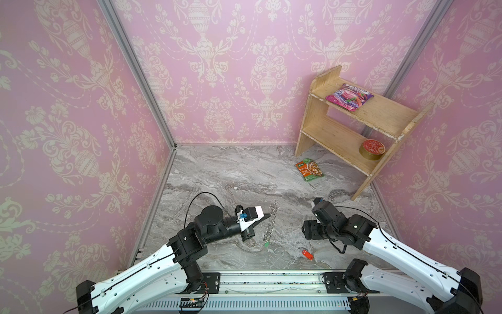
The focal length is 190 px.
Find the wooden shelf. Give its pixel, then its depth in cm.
(359, 128), 117.5 cm
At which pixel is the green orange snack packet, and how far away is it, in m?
(308, 168), 1.103 m
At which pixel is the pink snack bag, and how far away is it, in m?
(351, 97), 0.761 m
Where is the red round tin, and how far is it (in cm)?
(371, 150), 86.3 cm
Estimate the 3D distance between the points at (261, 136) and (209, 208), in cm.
79.5
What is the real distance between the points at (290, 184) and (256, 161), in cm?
24.4
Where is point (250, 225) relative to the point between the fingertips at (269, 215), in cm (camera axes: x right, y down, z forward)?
-5.9, 0.2, -9.3
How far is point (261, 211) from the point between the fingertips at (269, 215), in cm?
11.2
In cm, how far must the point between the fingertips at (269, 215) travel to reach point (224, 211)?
17.8
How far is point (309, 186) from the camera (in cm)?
104.2
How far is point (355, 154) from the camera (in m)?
0.900
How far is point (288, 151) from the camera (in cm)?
121.0
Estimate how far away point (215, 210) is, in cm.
50.5
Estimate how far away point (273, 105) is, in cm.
105.9
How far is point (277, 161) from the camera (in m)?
1.150
